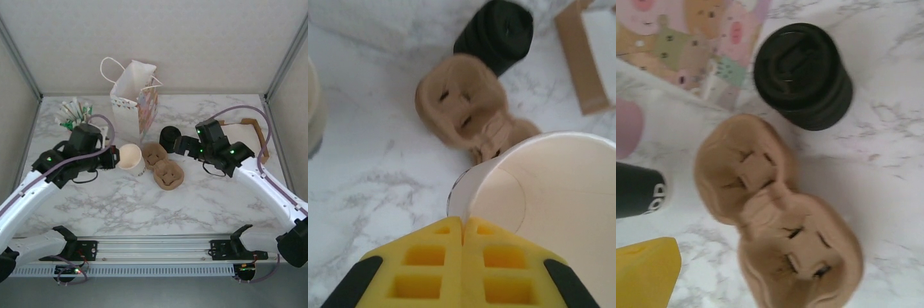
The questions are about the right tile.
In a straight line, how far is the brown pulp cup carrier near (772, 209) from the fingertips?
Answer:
15.6 cm
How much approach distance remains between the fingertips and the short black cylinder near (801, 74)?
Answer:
17.5 cm
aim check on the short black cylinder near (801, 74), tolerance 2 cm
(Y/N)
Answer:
N
